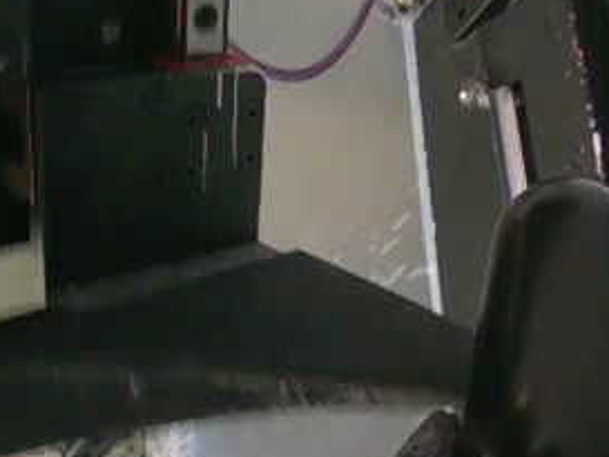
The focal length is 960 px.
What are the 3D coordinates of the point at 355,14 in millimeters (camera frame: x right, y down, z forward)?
(35, -134, 629)

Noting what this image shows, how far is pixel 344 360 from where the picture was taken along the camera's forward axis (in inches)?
6.74

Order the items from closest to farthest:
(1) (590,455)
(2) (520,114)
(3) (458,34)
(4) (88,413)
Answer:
(1) (590,455)
(4) (88,413)
(2) (520,114)
(3) (458,34)

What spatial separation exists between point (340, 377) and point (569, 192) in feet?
0.182

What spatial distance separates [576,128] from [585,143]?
0.038ft

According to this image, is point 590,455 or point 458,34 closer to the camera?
point 590,455

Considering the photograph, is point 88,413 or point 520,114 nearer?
point 88,413

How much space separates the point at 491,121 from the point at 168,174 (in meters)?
0.281

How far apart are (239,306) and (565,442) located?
89 millimetres

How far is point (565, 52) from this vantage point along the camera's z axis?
0.418 metres

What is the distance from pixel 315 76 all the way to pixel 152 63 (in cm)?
46.9

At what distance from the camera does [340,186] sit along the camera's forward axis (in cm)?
59.9

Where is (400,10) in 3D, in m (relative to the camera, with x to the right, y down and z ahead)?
(0.057, -0.124, 0.562)

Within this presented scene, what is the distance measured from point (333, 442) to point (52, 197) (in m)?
0.379

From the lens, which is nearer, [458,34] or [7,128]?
[7,128]

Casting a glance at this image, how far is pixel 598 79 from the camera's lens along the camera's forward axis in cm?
39.8

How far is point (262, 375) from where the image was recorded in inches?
6.67

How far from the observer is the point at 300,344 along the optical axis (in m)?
0.175

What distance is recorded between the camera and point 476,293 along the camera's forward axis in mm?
439

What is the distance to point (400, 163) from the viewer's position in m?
0.536

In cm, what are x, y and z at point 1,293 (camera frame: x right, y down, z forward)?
(-5.1, 1.2, 18.5)

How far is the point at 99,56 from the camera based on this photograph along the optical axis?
0.661 feet

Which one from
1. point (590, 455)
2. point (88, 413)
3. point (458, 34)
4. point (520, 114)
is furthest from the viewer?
point (458, 34)
